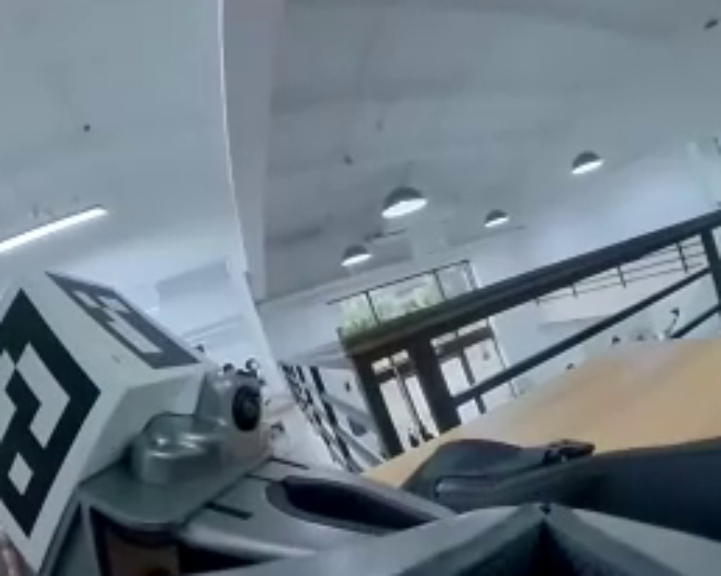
Which sits closer to the camera, point <283, 62> or point <250, 48>, in this frame?
Point <250, 48>

Which is the closer of the two, point <401, 504> or point <364, 390>?
Point <401, 504>

camera-to-point <456, 43> minus camera-to-point <269, 15>, in m?
2.63 m

